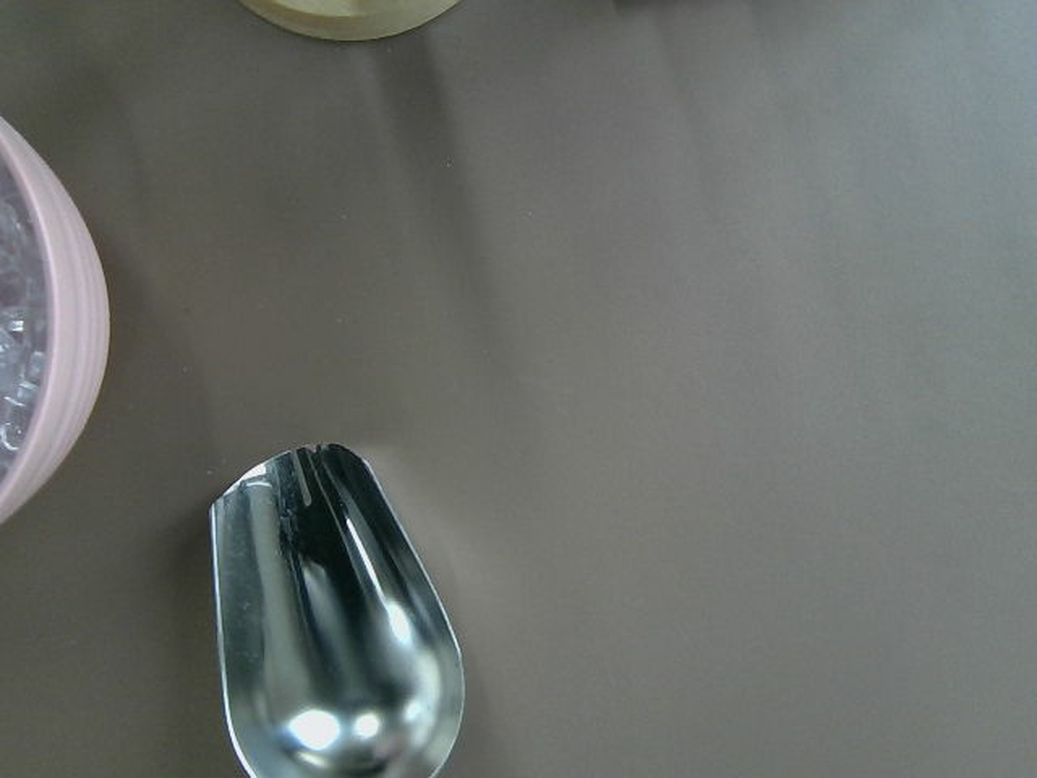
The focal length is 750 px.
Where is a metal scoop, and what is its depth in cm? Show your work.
Location: (341, 657)
Opposite edges: (217, 620), (442, 607)
Apparent span = √((442 - 217)² + (620 - 607)²) = 225 px
Physical span ≈ 9.4 cm
Depth = focal length · physical span / apparent span = 750 · 9.4 / 225 = 31.3 cm
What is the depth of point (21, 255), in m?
0.28
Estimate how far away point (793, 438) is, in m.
0.34
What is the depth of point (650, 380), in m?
0.33
